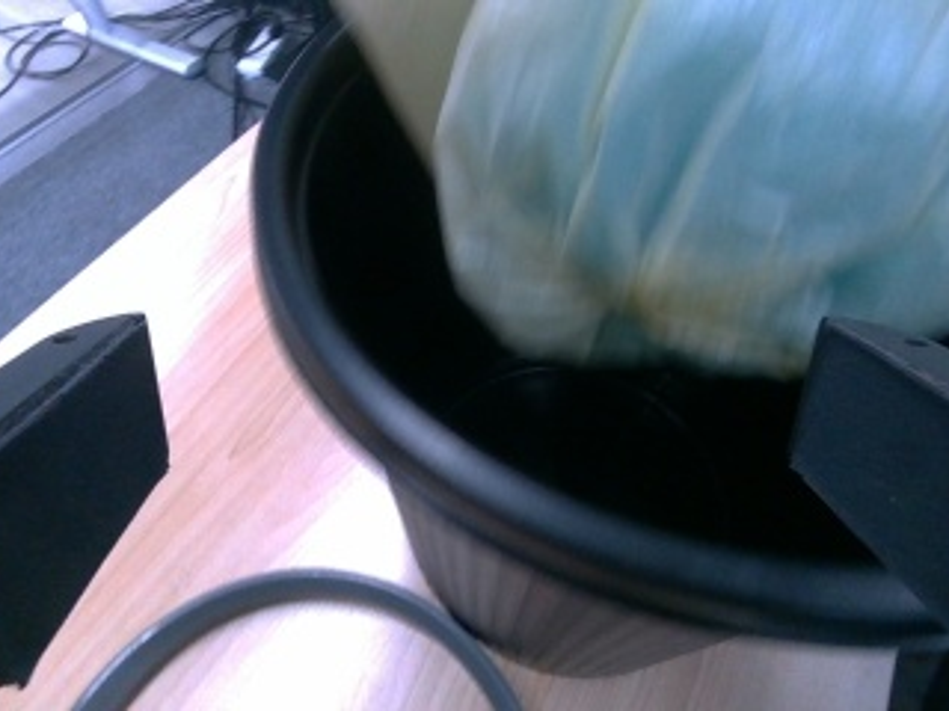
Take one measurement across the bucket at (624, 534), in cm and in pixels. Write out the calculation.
True size ≈ 14.5 cm
Edge pixels: (255, 213), (803, 639)
Apparent size = √((803 − 255)² + (639 − 213)²) = 694 px
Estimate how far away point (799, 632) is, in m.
0.111
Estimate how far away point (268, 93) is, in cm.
166.0
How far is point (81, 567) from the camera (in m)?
0.073
